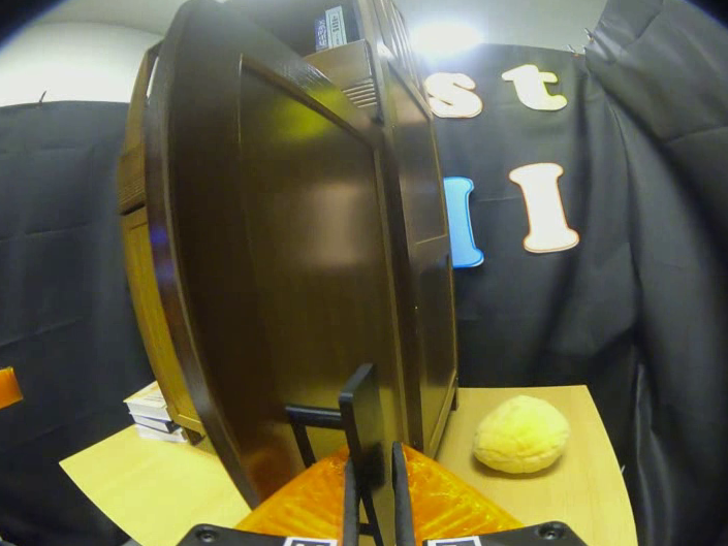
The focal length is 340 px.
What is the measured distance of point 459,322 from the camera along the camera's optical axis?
979mm

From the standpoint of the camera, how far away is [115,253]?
109.9 centimetres

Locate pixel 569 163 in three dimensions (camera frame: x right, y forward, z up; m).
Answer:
(0.644, 0.860, 0.419)

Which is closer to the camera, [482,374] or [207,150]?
[207,150]

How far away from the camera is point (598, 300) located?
2.722 ft

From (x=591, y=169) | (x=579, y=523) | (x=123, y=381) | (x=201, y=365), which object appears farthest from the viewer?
(x=123, y=381)

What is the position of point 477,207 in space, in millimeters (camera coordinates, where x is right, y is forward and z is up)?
(345, 961, 234)

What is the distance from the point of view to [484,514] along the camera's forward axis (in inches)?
2.69

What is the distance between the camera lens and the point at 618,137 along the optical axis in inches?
30.06

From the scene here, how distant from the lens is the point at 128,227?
0.510 m

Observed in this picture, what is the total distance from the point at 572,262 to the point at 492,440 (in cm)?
68.7

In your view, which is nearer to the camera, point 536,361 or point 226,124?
point 226,124

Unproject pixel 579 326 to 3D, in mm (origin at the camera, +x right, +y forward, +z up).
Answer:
(667, 856, -170)

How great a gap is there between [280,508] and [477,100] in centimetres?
123.3

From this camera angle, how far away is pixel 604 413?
2.599ft

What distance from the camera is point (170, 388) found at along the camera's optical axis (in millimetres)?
561

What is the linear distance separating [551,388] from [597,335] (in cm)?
27.1

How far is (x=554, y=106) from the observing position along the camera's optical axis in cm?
86.9

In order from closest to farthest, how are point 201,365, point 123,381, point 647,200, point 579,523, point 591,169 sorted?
point 201,365
point 579,523
point 647,200
point 591,169
point 123,381

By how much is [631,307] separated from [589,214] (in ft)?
1.160

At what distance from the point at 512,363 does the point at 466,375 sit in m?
0.157

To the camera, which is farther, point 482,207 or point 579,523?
point 482,207

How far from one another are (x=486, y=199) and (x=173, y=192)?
0.994m
